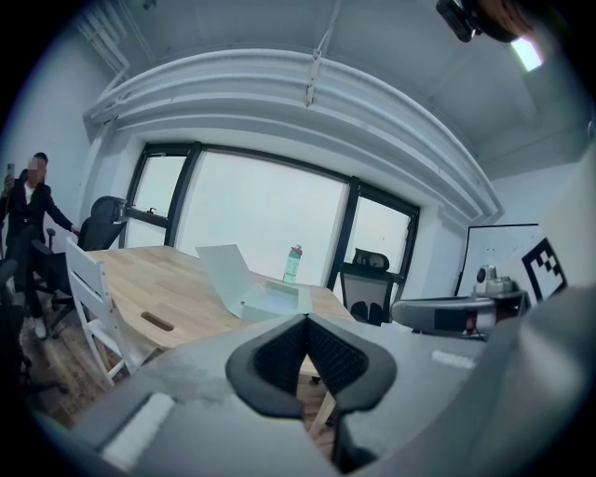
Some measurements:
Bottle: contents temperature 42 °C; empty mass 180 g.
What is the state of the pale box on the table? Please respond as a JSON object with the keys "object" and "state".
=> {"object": "box", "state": "open"}
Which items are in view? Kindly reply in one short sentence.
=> In view are a table, a box, a bottle, chairs, windows, overhead pipes, a whiteboard, a black-and-white marker and a person.
What's the camera depth reading for the spot at column 262, row 242? [mm]
=> 1273 millimetres
From this vantage point, how far off is the point near column 249, row 288? [mm]
=> 637 millimetres
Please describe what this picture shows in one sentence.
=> A wide-angle view from a gripper shows a room with a wooden table, several chairs, large windows and a person standing at the left.
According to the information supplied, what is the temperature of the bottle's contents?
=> 42 °C
Depth of the spot at column 427, row 266 from the viewer? [mm]
=> 1077 millimetres
